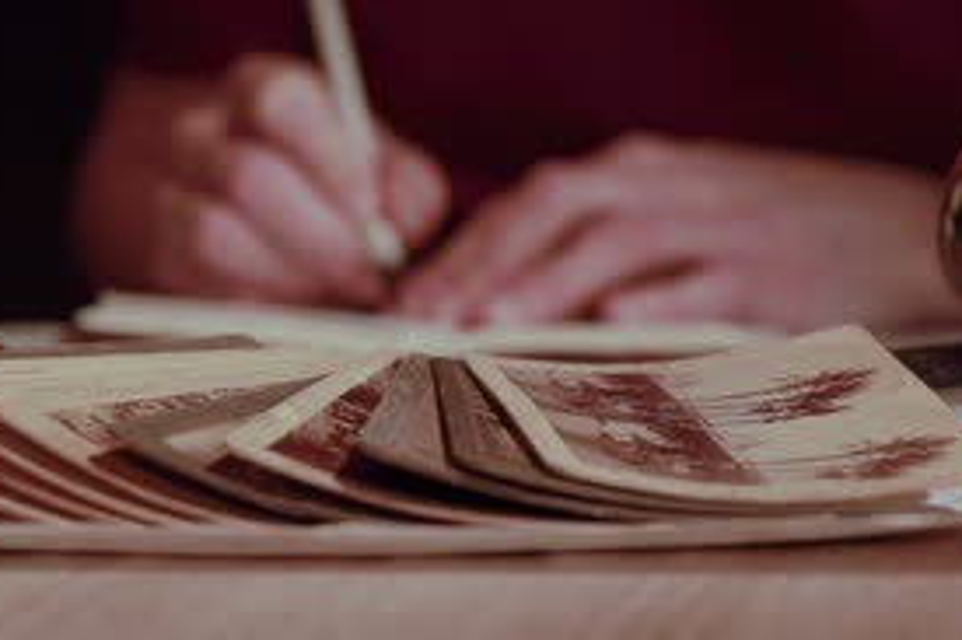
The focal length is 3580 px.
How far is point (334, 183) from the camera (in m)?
1.260
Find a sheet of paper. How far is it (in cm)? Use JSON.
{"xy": [404, 330], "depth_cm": 108.4}
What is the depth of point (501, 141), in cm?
148.5
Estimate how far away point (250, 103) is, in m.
1.279
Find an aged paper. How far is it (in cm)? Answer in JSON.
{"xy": [743, 421], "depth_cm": 84.6}
